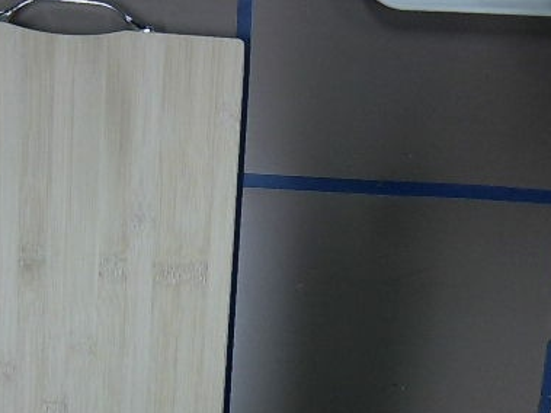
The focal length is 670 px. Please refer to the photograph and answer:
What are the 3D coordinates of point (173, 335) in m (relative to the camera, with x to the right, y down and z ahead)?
(-0.073, 0.092, 0.474)

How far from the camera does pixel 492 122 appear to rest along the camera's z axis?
1.558 feet

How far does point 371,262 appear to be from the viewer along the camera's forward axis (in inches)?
19.04

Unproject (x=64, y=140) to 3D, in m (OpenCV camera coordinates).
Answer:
(-0.144, -0.045, 0.462)

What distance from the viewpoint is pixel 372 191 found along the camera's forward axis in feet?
1.57

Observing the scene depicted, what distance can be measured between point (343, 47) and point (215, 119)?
100 mm

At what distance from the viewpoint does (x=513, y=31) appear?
0.47m

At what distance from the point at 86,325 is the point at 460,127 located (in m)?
0.30

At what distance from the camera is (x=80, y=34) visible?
46.5cm

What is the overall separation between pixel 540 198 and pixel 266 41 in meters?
0.22

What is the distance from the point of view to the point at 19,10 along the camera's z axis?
464 mm

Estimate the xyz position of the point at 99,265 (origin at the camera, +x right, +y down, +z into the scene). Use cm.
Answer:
(-12.3, 4.1, 46.9)

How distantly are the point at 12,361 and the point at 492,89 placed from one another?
1.274ft

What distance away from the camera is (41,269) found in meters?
0.47

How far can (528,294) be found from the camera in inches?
19.15

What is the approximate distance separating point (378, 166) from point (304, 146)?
54 millimetres

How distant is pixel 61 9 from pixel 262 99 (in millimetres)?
148

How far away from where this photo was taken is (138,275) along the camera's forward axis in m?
0.47
